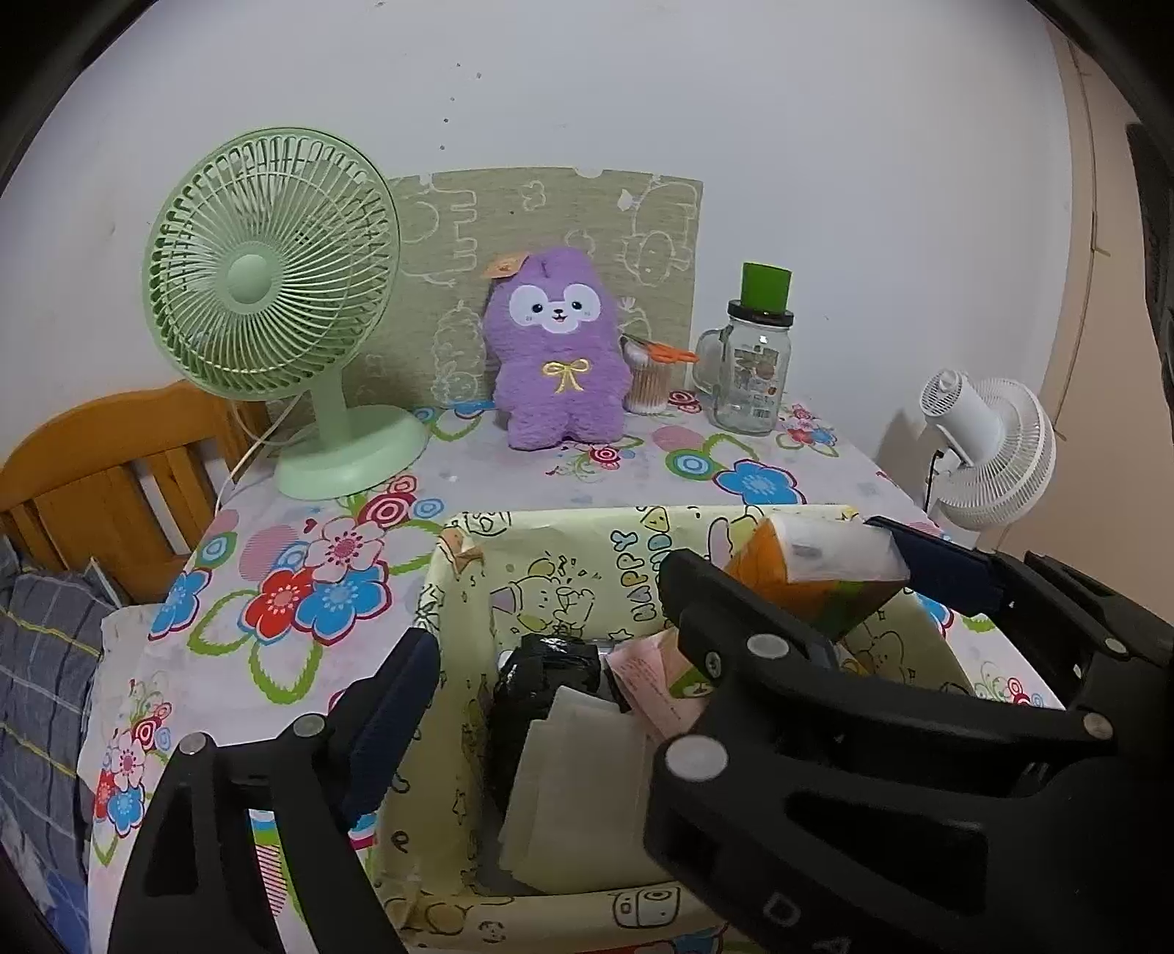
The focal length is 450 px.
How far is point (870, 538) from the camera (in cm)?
11.4
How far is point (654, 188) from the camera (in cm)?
42.2
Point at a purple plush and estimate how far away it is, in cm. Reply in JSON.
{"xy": [564, 379], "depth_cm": 40.6}
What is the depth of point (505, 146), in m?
0.36
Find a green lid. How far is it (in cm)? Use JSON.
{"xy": [764, 282], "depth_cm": 38.7}
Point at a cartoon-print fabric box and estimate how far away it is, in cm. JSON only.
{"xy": [503, 577], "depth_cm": 19.2}
